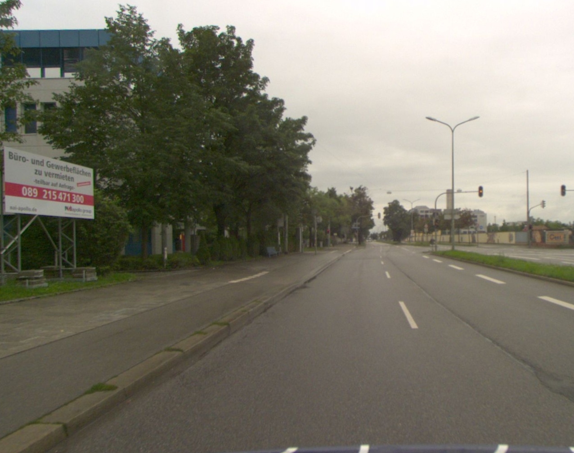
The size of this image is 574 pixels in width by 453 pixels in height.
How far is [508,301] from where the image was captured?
9249mm

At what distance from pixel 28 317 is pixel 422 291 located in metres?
9.53

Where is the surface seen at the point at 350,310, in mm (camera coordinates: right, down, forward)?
(1531, 1943, 9268)

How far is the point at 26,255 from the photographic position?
2003 centimetres

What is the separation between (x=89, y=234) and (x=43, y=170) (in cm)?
258

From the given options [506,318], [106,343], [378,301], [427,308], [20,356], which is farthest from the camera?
[378,301]

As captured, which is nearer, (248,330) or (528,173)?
(248,330)

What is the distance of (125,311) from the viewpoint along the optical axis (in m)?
9.61

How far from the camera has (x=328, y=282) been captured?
52.7 ft

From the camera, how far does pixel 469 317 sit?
789 centimetres

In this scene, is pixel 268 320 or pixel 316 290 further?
pixel 316 290

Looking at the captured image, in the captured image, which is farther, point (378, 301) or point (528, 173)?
point (528, 173)

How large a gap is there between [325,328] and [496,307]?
4290 mm

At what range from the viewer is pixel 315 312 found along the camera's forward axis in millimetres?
9447

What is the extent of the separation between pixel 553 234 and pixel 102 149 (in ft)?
172

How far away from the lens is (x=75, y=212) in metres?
13.0

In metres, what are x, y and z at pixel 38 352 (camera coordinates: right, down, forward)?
(-3.34, 1.77, 6.46)

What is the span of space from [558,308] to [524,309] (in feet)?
2.42

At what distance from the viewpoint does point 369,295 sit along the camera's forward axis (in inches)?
451

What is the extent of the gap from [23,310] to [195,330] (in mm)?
4248

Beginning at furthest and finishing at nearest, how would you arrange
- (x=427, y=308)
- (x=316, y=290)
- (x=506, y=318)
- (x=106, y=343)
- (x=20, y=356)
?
(x=316, y=290) → (x=427, y=308) → (x=506, y=318) → (x=106, y=343) → (x=20, y=356)

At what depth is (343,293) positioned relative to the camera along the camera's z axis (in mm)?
12279

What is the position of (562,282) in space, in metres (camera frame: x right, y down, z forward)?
(8.21, 1.63, 10.80)
